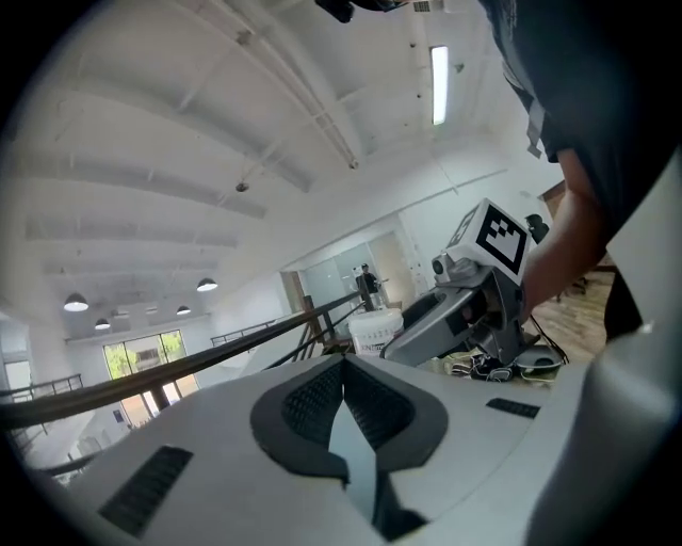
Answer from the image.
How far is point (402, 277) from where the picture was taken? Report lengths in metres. Close to 4.602 metres.
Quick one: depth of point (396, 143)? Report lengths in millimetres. I'd say 2594 millimetres.
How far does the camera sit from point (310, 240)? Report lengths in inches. Maybe 140.1 inches.
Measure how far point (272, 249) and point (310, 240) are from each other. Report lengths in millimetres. They're about 1225 millimetres apart.
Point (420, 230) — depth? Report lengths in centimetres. Approximately 268.9 centimetres.
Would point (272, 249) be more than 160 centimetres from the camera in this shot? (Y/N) Y
